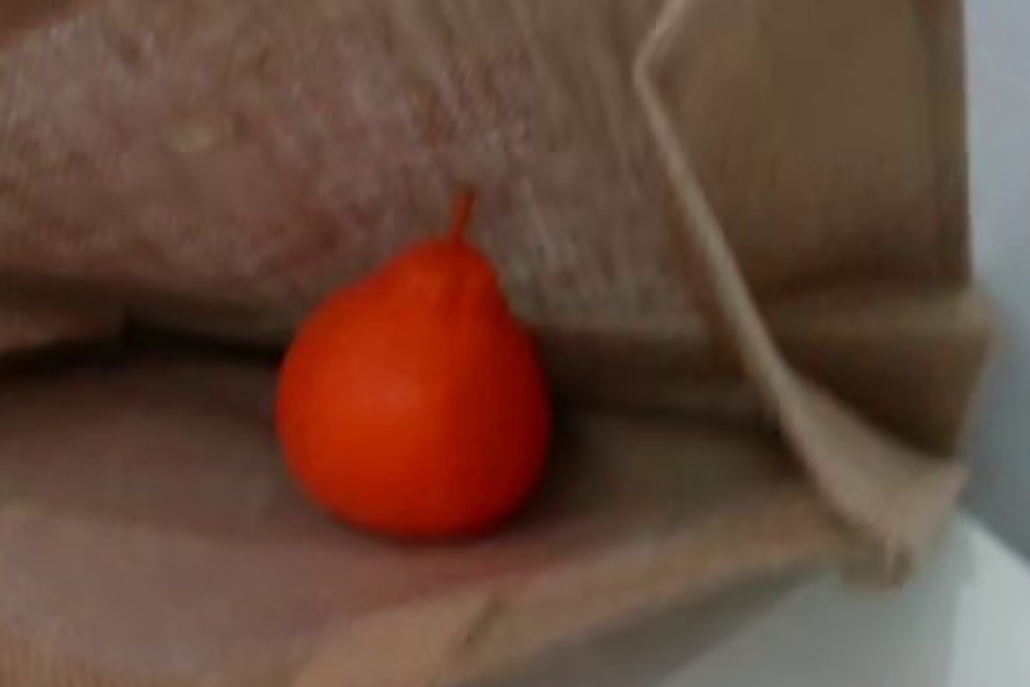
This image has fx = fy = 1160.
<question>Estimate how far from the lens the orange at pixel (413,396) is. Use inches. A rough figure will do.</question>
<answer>12</answer>
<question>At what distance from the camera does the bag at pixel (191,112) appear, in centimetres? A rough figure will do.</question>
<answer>30</answer>
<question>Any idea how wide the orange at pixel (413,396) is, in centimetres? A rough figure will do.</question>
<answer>7</answer>
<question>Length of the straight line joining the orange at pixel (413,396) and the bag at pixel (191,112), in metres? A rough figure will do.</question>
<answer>0.09</answer>
